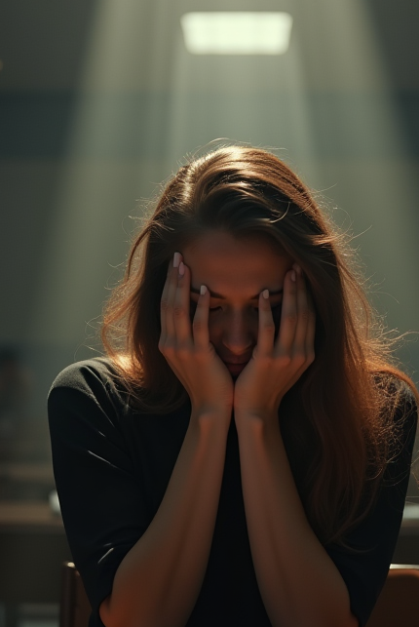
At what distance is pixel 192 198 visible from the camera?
4.29 ft

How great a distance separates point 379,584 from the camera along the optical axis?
1.22 m

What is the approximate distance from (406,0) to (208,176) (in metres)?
7.33

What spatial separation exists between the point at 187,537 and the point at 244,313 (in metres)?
0.31

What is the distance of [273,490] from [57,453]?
272 millimetres

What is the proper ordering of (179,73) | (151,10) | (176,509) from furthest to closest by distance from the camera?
(179,73) → (151,10) → (176,509)

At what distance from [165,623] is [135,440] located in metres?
0.27

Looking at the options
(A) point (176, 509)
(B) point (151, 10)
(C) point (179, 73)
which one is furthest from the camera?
(C) point (179, 73)

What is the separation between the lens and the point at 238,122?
34.5ft

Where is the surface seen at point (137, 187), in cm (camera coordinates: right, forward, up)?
(-75, 1047, 132)

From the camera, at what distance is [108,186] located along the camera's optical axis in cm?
1051

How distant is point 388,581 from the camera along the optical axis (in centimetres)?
149

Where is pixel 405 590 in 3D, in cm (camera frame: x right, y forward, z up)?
(29, 149, -41)

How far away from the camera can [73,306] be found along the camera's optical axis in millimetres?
10390

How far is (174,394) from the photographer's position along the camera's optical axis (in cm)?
139

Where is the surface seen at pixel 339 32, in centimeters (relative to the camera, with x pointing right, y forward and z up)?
(118, 901, 254)

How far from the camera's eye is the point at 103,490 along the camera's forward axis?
1.24 meters

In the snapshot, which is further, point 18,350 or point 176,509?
point 18,350

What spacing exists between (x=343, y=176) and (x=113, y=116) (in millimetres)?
2495

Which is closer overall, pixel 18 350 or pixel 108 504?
pixel 108 504

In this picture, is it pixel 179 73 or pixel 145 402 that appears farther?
pixel 179 73

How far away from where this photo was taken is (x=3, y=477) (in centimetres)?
407

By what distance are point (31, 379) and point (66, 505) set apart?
907 centimetres
